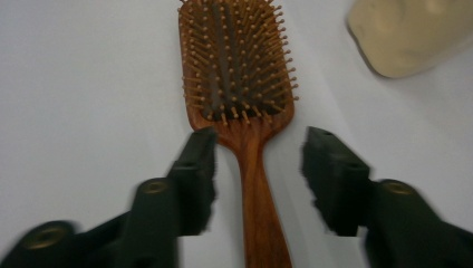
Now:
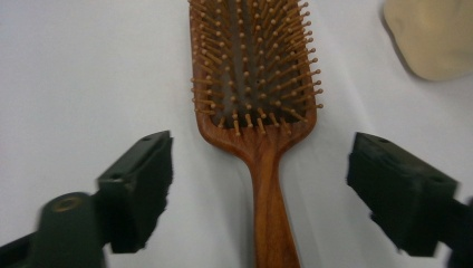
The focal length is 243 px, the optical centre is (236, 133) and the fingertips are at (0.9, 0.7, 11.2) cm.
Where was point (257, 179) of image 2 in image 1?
[244, 164]
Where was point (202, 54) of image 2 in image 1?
[191, 55]
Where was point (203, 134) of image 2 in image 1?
[194, 127]
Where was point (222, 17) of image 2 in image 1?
[208, 23]
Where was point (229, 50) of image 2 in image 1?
[215, 52]
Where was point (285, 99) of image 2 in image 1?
[265, 94]
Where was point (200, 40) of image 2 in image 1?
[189, 44]
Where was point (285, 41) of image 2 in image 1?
[263, 44]
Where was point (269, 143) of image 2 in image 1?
[253, 133]
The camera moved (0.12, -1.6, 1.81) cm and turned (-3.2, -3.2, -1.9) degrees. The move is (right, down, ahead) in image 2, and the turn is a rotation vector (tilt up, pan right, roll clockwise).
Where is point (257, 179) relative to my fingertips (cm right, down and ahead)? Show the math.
In image 1: (244, 164)
Lens distortion: small
Without the rotation = (244, 164) rotated by (3.2, 3.2, 1.9) degrees = (257, 151)
Parallax in y = 151 - 179 = -28 px
Pixels from centre = 151 - 133 = 18 px
Depth = (focal length · move down - pixels from centre · move ahead) / parallax = (243 · (-1.6) - 18 · 1.81) / (-28) = (-388.8 - 32.58) / (-28) = -421.38 / (-28) = 15.0 cm
Right of the camera = (x - centre x) · depth / focal length = (257 - 236) · 15.0 / 243 = 1.3 cm
Down from the camera = (y - centre y) · depth / focal length = (179 - 133) · 15.0 / 243 = 2.8 cm
Offset = (right, down, depth) - fingertips = (1.3, 2.8, 15.0) - (0.9, 0.7, 11.2) = (0.4, 2.1, 3.8) cm
Is that point where the fingertips would close? no
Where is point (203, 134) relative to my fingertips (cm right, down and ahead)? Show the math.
In image 1: (194, 127)
Lens distortion: small
Without the rotation = (194, 127) rotated by (3.2, 3.2, 1.9) degrees = (208, 112)
Parallax in y = 112 - 134 = -22 px
Pixels from centre = 112 - 133 = -21 px
Depth = (focal length · move down - pixels from centre · move ahead) / parallax = (243 · (-1.6) - (-21) · 1.81) / (-22) = (-388.8 - (-38.01)) / (-22) = -350.79 / (-22) = 15.9 cm
Right of the camera = (x - centre x) · depth / focal length = (203 - 236) · 15.9 / 243 = -2.2 cm
Down from the camera = (y - centre y) · depth / focal length = (134 - 133) · 15.9 / 243 = 0.1 cm
Offset = (right, down, depth) - fingertips = (-2.2, 0.1, 15.9) - (0.9, 0.7, 11.2) = (-3.1, -0.6, 4.7) cm
Is that point where the fingertips would close? no
